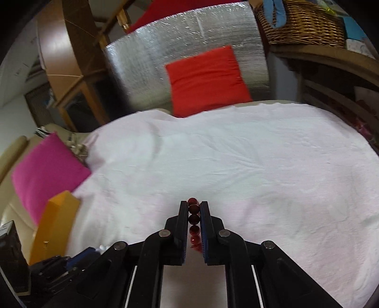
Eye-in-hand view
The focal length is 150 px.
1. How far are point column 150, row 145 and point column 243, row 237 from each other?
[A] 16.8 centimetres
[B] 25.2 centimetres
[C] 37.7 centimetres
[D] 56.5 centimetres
[C] 37.7 centimetres
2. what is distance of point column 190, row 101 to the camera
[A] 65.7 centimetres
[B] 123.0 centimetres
[A] 65.7 centimetres
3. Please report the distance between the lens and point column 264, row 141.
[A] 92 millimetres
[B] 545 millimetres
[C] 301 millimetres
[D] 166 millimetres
[C] 301 millimetres
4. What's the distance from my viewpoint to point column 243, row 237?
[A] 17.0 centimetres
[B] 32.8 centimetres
[A] 17.0 centimetres
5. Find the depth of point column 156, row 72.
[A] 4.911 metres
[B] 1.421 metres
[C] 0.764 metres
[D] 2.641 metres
[C] 0.764 metres
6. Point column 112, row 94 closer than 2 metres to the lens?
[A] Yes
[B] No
[A] Yes
